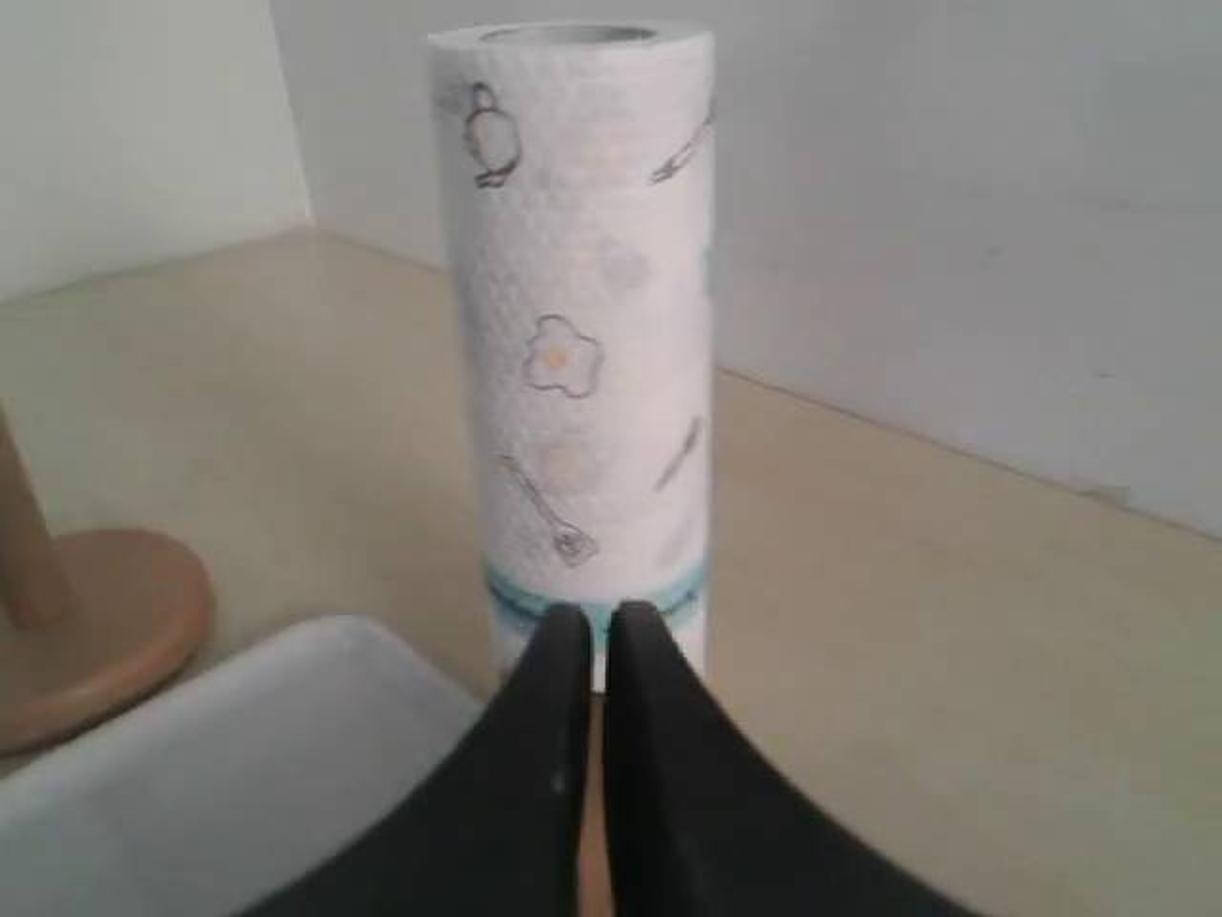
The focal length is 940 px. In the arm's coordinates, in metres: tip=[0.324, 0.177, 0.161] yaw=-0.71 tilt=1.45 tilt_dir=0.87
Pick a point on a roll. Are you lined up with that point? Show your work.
Roll: pixel (583, 344)
Where the gripper would land, going straight down: below the picture
Gap right in the picture ≈ -0.006 m
Gap up in the picture ≈ 0.143 m
Picture right, in the arm's axes = (cos(yaw), sin(yaw)) = (cos(-0.71), sin(-0.71)) = (0.758, -0.652)
Picture up, in the arm's axes = (-sin(yaw), cos(yaw)) = (0.652, 0.758)
Move = gap right · picture right + gap up · picture up = -0.006 · (0.758, -0.652) + 0.143 · (0.652, 0.758) = (0.089, 0.112) m
New position = tip + move = (0.324, 0.177) + (0.089, 0.112) = (0.413, 0.289) m
Distance to move = √(0.089² + 0.112²) = 0.143 m
Lined up (within 0.02 m)? 0.143 ≥ 0.02, so no
